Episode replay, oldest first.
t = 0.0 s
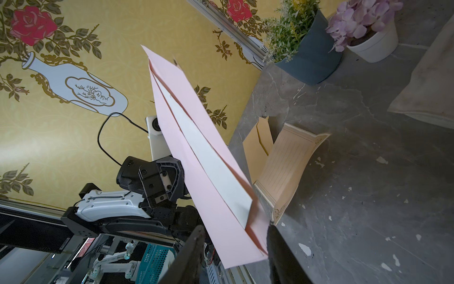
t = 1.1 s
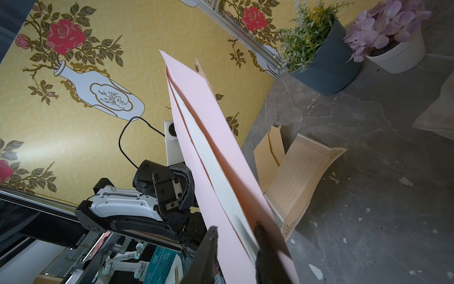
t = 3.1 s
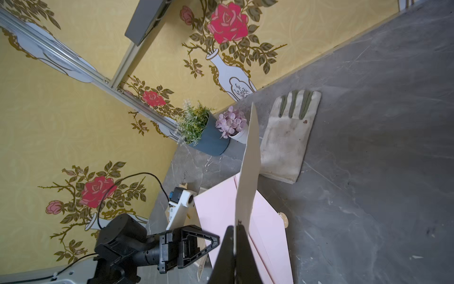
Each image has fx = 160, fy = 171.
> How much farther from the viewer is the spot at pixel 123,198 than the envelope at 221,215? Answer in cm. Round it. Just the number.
43
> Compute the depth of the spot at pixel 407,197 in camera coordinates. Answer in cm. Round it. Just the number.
23
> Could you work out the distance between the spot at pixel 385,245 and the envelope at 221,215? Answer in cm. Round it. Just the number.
25
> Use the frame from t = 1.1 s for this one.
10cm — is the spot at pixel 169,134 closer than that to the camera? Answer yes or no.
no
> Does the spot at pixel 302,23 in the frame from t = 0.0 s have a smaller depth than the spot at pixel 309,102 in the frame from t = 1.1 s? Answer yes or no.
yes
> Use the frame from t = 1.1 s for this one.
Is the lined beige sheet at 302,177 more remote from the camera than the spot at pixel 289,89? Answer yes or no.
no
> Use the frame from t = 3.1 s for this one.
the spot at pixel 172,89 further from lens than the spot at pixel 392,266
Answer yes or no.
yes
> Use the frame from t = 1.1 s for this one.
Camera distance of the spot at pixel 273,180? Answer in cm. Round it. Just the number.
44
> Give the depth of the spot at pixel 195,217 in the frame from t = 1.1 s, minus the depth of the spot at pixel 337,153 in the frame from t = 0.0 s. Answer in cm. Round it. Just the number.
18
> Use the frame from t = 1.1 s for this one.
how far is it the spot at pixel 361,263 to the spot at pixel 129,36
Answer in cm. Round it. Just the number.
91
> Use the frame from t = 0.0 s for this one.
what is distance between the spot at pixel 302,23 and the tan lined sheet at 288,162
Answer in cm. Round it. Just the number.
28
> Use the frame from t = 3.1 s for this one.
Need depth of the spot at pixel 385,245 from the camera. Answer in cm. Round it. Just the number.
22
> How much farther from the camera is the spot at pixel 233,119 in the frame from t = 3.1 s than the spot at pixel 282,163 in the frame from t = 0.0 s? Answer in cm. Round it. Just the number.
7
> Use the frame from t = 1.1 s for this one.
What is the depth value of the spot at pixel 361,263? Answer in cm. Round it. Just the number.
22
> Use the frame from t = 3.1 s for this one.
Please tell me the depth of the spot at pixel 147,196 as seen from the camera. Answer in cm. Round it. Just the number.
83
